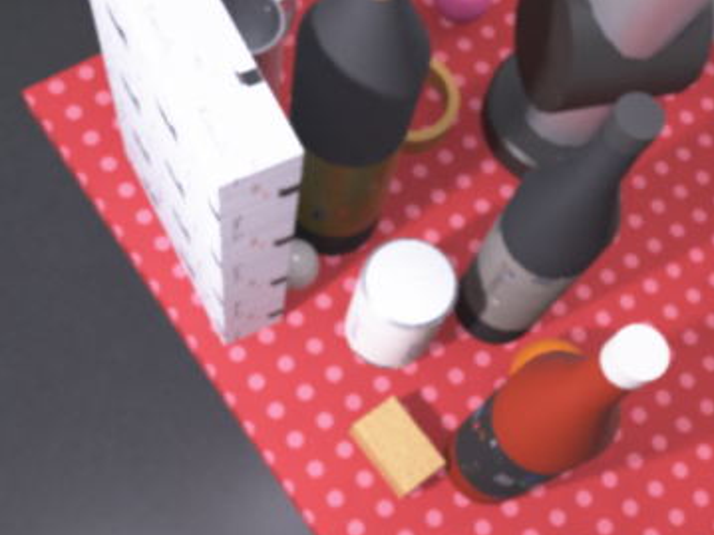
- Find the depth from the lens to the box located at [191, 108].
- 509 mm.
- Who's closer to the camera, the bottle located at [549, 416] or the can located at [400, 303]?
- The bottle.
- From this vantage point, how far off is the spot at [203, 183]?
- 525 mm.
